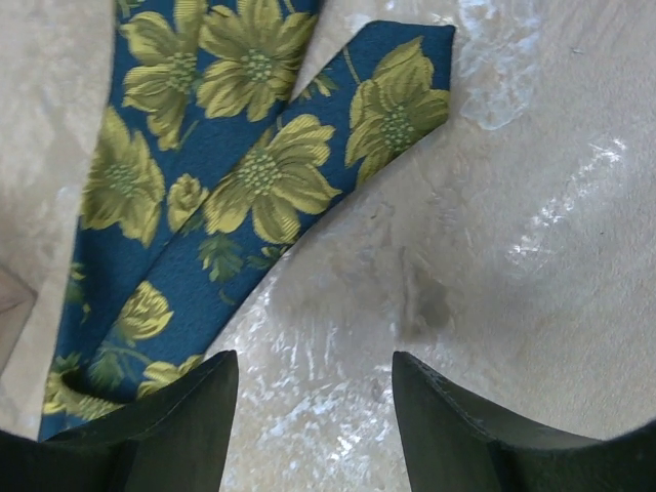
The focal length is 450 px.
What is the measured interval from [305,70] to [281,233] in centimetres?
5.2

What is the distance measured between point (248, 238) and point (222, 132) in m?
0.04

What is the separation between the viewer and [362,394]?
171 mm

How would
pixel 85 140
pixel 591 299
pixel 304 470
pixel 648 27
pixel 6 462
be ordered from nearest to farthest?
pixel 6 462
pixel 648 27
pixel 591 299
pixel 85 140
pixel 304 470

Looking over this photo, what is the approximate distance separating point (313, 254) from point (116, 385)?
0.300 feet

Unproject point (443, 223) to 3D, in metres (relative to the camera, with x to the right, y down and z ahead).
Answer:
(0.037, -0.007, 0.146)

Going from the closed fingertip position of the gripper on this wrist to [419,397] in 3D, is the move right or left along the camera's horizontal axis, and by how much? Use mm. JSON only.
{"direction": "right", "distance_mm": 28}

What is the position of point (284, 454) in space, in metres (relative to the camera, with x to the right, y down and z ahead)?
(-0.019, 0.089, 0.187)

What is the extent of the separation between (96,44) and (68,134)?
3.5 centimetres

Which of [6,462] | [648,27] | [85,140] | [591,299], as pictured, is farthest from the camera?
[85,140]

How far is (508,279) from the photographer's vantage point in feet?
0.48

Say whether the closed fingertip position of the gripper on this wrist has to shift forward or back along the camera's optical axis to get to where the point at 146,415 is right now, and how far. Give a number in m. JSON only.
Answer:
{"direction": "back", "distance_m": 0.061}

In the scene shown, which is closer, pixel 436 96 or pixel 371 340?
pixel 436 96

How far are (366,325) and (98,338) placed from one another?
0.10 metres

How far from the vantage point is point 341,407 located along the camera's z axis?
0.17 m

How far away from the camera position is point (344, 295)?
160mm

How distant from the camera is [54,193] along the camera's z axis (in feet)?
0.57

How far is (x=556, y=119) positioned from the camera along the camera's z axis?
0.428ft

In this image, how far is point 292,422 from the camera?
181 mm

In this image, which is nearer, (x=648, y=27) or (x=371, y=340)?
(x=648, y=27)

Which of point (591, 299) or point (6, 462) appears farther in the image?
point (591, 299)

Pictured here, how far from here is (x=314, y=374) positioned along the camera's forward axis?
0.17 m

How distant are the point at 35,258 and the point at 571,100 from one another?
0.21 metres

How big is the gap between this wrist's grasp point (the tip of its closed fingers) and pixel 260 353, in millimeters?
36

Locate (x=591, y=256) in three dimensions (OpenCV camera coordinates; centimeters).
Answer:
(8.2, 0.3, 14.0)

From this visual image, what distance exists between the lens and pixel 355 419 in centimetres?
17.5

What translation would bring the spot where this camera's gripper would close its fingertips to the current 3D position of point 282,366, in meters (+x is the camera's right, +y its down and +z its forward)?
(-0.013, 0.009, 0.028)
